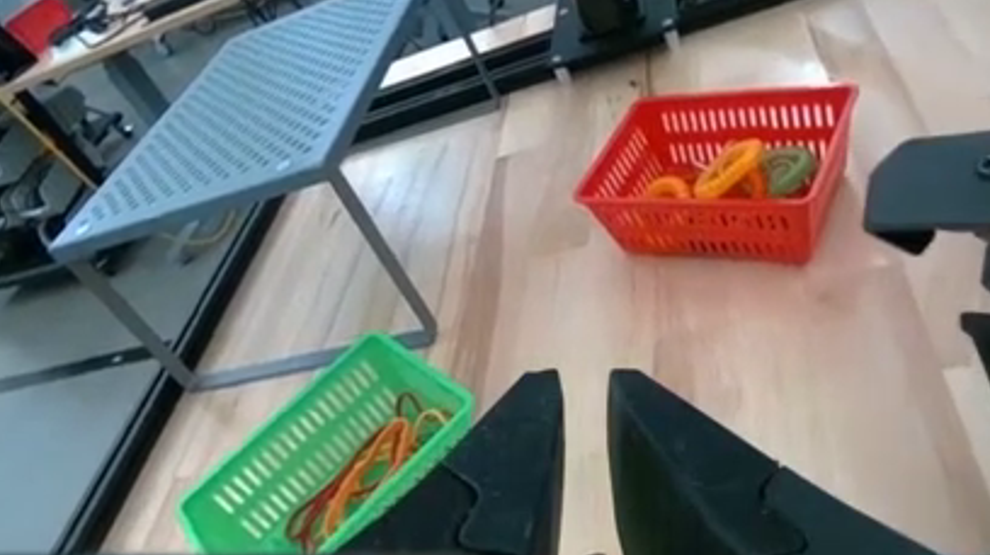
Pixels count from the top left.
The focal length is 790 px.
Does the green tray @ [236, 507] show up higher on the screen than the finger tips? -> no
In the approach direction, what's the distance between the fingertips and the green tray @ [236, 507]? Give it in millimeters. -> approximately 284 mm
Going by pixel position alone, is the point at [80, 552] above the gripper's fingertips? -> no
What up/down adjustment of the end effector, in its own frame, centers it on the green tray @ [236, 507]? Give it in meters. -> down 0.227 m
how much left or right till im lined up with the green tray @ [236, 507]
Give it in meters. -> left 0.173 m
